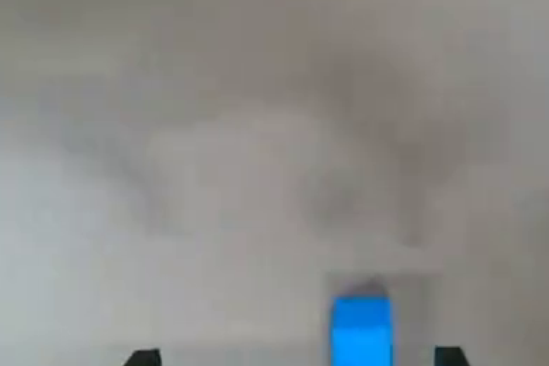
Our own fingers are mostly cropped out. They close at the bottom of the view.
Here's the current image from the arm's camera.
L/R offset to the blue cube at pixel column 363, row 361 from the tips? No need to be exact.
0.02 meters right

